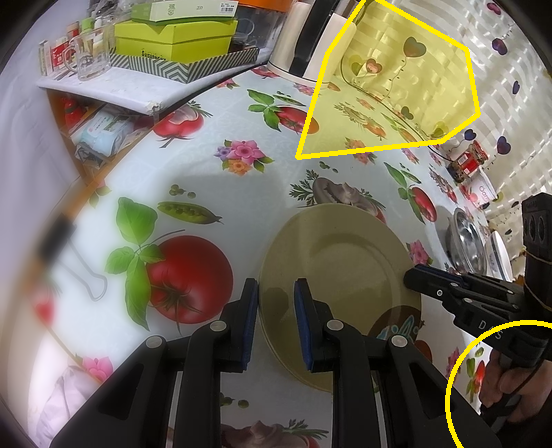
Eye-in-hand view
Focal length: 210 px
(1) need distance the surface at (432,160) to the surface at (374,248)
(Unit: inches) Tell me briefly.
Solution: My estimate is 17.4 inches.
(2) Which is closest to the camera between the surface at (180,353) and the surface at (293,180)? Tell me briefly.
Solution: The closer one is the surface at (180,353).
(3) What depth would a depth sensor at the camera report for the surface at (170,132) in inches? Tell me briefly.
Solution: Maybe 7.7 inches.
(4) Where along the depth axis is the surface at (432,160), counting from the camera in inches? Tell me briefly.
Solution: 16.0 inches from the camera.
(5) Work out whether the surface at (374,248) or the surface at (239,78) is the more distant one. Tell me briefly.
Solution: The surface at (239,78) sits farther back.
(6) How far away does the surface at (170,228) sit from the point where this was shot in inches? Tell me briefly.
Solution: Around 6.1 inches.
